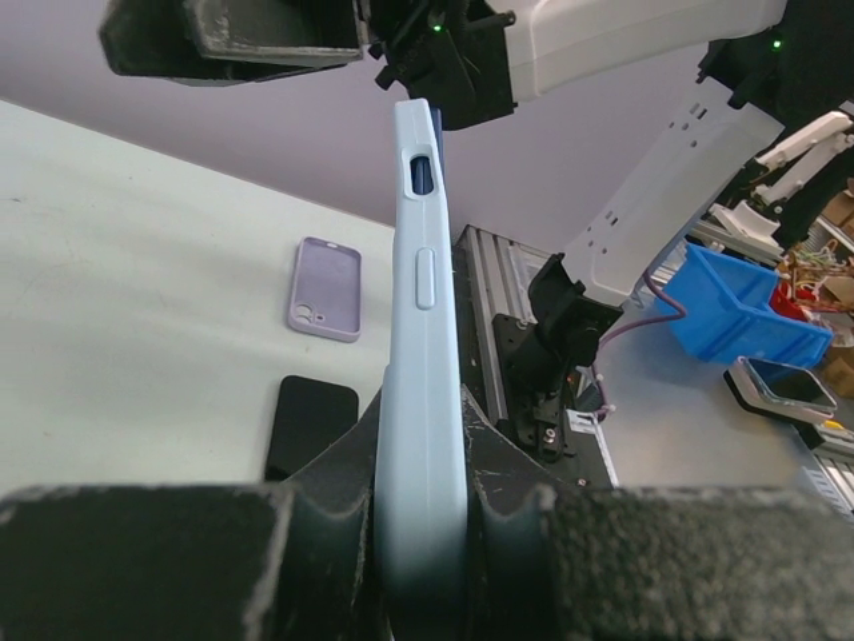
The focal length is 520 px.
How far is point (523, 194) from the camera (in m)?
0.79
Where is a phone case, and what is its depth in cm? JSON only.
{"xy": [324, 307], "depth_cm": 54.8}
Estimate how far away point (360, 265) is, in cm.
62.6
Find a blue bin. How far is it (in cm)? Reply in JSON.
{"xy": [725, 293], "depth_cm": 72.6}
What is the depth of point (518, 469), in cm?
9.0
